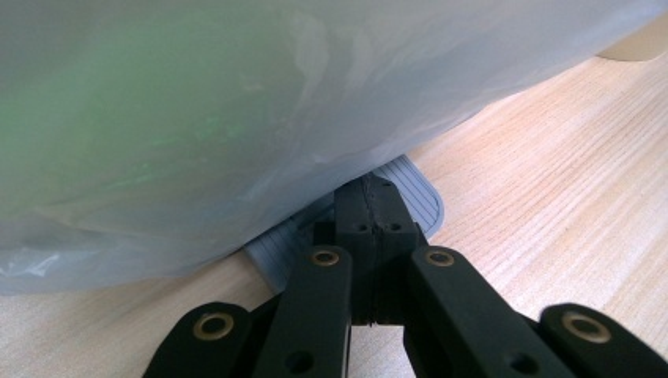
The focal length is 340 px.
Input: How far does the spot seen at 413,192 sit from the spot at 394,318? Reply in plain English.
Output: Roughly 0.049m in a straight line.
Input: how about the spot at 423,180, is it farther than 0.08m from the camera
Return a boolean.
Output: true
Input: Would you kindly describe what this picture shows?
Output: A black gripper with its jaws closed reaches toward a grey-blue ridged object on a light wood-grain surface, partly covered by a large translucent plastic bag with something green inside.
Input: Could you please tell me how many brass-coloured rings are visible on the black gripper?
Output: Four rings
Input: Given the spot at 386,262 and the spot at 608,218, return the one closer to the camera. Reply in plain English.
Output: Closer: the spot at 386,262
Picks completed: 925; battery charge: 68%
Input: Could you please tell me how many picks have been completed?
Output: 925 picks have been completed.
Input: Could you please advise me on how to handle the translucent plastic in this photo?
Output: Grip it gently and lift it slowly so the thin plastic doesn't tear.
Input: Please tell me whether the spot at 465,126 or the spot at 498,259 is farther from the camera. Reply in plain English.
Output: The spot at 465,126, it's more distant.
